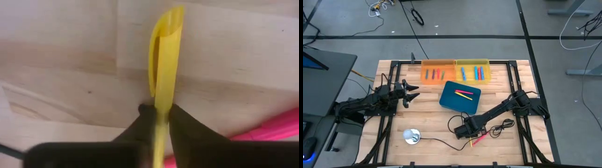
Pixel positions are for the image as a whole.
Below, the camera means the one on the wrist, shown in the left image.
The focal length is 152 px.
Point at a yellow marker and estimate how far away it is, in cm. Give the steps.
Position in the image: (163, 60)
Edges: (148, 84), (174, 87)
Apparent size = √((174 − 148)² + (87 − 84)²) = 26 px
Real size ≈ 1.6 cm
Distance from the camera = focal length × real size / apparent size = 152 × 1.6 / 26 = 9.4 cm
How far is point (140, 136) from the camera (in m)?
0.061
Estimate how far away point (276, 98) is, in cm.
9.9
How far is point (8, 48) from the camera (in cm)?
8.8
